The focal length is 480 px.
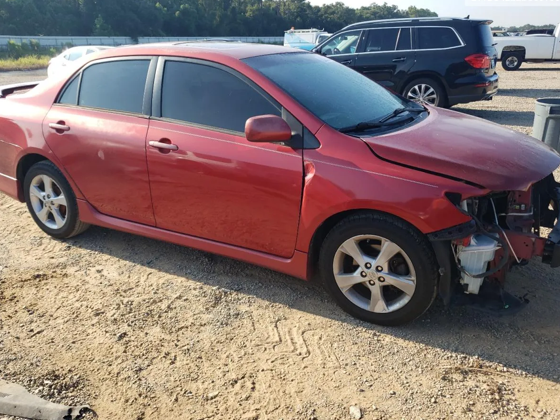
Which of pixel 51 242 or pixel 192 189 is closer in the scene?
pixel 192 189

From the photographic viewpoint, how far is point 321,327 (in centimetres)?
319

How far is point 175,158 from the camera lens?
11.5 feet

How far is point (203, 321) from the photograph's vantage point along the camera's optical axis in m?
3.26

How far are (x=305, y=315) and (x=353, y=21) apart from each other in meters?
80.4

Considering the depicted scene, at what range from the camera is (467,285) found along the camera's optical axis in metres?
2.97

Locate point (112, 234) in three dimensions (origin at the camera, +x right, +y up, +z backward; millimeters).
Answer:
(-1639, -242, -4703)

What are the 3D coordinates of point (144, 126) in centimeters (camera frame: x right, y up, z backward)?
(-104, 64, -369)

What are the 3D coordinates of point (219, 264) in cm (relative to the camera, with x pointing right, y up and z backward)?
(-51, -46, -405)

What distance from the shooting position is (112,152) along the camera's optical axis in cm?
381

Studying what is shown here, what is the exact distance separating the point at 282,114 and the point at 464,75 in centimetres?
749

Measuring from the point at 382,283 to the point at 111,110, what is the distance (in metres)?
2.54

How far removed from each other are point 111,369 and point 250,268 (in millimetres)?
1454

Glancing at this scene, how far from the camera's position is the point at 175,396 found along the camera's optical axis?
2.59 meters

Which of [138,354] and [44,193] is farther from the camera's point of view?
[44,193]

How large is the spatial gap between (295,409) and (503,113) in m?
10.2

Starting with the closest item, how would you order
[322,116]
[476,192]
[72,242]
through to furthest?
[476,192] < [322,116] < [72,242]

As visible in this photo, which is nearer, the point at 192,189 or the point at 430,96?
the point at 192,189

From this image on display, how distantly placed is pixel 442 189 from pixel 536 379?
1.16 meters

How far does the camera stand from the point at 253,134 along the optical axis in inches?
118

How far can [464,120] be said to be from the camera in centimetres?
381

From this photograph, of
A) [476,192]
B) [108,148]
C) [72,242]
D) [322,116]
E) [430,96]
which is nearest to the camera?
[476,192]

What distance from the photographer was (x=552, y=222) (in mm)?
3565
